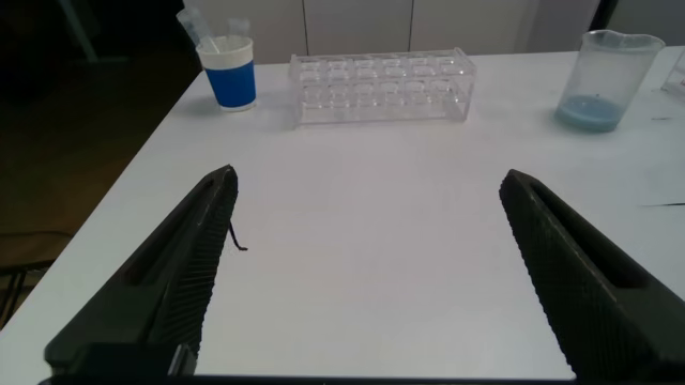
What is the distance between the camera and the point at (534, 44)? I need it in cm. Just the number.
124.1
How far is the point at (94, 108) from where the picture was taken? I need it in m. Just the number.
2.284
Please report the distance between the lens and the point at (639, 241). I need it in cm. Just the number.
30.5
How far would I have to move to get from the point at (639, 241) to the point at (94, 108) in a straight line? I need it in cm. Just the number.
279.4
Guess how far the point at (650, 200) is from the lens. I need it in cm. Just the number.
34.3
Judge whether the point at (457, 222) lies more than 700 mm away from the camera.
nope
